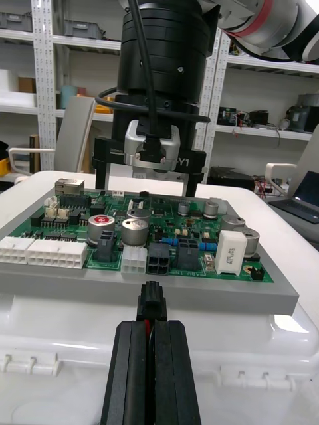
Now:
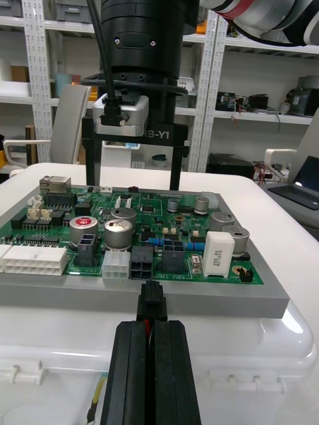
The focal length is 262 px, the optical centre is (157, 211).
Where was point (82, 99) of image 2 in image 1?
[88, 111]
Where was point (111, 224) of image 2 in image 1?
[128, 223]
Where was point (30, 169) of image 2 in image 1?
[35, 176]
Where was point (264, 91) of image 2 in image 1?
[264, 108]
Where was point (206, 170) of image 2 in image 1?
[207, 183]
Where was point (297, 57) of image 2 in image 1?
[297, 76]
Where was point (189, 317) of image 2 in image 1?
[201, 312]
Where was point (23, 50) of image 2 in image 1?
[31, 63]
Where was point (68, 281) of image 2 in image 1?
[88, 274]
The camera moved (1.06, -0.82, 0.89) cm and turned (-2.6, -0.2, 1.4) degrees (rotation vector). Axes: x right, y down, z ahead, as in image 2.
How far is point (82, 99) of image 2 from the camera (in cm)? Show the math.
Match in image 1: (88, 111)
Lens distortion: small
With the camera's turn undone = (88, 111) rotated by (2.6, 0.2, -1.4) degrees = (85, 99)
Disparity in x = 85 - 82 = 3 px, too small to triangulate
Estimated depth ≈ 98.8 cm
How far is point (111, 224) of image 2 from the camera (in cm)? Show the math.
Match in image 1: (128, 223)
Lens distortion: small
With the camera's turn undone = (128, 223) rotated by (2.6, 0.2, -1.4) degrees = (129, 212)
Disparity in x = 129 - 111 = 18 px
Pixels from centre = 129 - 157 = -28 px
Depth = (focal length * move right - pixels from centre * move ahead) / disparity = (262 * 1.06 - (-28) * 0.89) / 18 = (277.72 - (-24.92)) / 18 = 302.64 / 18 = 16.8 cm
